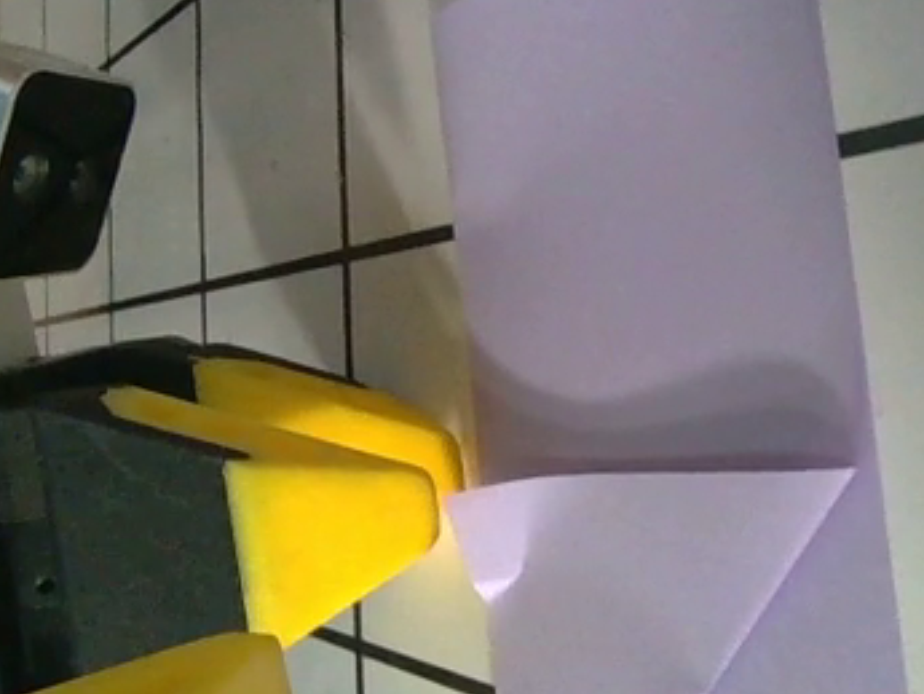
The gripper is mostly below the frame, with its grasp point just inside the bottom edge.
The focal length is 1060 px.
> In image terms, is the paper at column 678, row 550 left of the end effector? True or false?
false
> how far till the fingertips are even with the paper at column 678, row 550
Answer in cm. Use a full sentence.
The forward offset of the paper at column 678, row 550 from the gripper's fingertips along the gripper's pointing direction is 7.6 centimeters.
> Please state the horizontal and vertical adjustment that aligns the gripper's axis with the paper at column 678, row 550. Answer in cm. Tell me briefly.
Move 1.3 centimeters right and 5.0 centimeters down.
